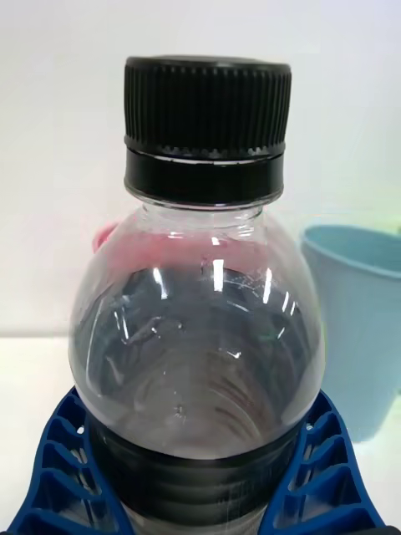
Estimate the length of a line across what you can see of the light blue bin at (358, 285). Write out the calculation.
Physical size ≈ 25.9 cm
Opposite edges: (351, 226), (351, 438)
Apparent size = 438 − 226 = 212 px
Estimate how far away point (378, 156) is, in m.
0.471
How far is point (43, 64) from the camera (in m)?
0.370
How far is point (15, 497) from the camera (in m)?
0.293
